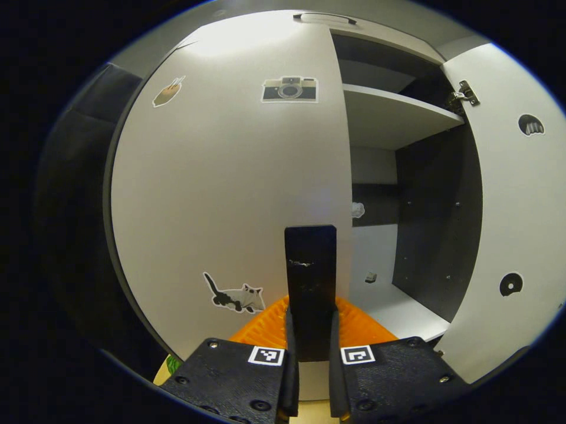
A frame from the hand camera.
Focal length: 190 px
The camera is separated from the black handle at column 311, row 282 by 10.9 cm.
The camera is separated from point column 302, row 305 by 11.1 cm.
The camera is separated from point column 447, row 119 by 17.6 cm.
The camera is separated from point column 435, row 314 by 23.9 cm.
